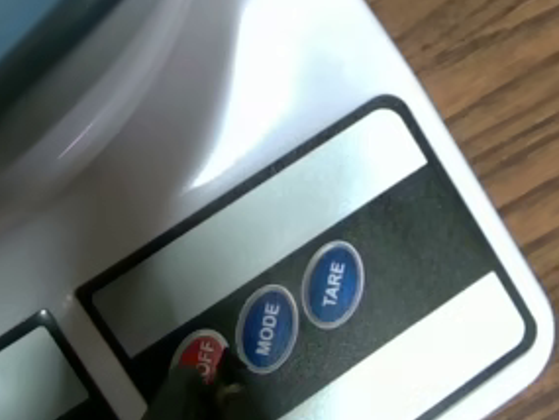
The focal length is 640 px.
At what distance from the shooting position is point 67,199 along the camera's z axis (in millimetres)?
108

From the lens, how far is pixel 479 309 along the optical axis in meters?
0.123

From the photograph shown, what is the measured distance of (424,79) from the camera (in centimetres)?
14.2

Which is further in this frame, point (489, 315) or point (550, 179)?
point (550, 179)

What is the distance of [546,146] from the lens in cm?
14.5

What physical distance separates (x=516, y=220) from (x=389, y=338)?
0.144 feet

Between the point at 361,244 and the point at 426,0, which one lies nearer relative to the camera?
the point at 361,244

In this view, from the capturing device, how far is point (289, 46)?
0.115 meters

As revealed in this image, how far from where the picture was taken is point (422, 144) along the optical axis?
0.393 ft

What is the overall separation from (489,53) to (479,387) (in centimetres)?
7.1

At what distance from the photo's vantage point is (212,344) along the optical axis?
11.4cm

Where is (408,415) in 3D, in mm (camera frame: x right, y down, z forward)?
(23, 37, 122)

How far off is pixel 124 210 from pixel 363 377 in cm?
5.3

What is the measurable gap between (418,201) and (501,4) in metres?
0.057

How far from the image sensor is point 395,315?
0.394 ft

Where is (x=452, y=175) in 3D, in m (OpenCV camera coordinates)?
(0.031, -0.007, 0.121)

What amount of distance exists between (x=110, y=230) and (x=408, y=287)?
0.055 metres

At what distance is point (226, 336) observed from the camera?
11.4cm

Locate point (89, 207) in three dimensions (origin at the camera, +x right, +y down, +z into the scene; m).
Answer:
(-0.033, -0.001, 0.109)

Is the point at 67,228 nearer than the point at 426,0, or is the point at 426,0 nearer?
the point at 67,228
